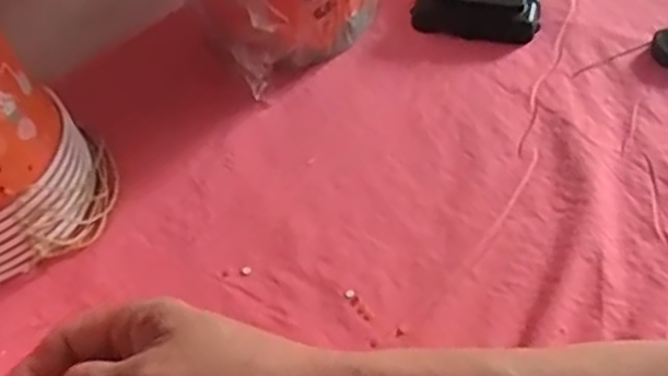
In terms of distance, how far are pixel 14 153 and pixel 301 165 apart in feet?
0.614

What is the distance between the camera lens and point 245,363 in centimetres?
32.6

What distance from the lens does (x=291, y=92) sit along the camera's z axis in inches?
23.55

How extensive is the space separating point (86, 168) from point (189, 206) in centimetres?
8.5

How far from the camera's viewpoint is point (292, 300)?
47.1cm

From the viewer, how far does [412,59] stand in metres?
0.616

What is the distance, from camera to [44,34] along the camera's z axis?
0.730 metres

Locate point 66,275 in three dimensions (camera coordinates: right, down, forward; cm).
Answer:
(-17.8, 5.9, 50.4)

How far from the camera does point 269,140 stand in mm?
565

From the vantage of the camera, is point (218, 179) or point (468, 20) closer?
point (218, 179)

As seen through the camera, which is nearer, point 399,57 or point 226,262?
point 226,262

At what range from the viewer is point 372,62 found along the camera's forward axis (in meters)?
0.616

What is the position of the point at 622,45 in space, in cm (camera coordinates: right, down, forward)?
(24.4, -12.1, 59.7)

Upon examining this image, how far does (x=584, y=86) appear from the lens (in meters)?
0.567

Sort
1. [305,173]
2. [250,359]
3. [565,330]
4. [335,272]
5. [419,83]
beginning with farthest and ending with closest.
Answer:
[419,83] > [305,173] > [335,272] > [565,330] > [250,359]

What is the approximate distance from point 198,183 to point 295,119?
0.301 feet

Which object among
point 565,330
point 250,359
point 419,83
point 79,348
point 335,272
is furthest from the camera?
point 419,83

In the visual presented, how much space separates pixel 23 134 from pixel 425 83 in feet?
0.978

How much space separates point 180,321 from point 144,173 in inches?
9.58

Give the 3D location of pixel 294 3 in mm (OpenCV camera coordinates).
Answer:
(-29, -140, 562)

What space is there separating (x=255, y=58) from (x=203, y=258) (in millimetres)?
177

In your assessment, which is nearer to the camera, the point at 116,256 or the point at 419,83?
the point at 116,256

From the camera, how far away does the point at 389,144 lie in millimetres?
552
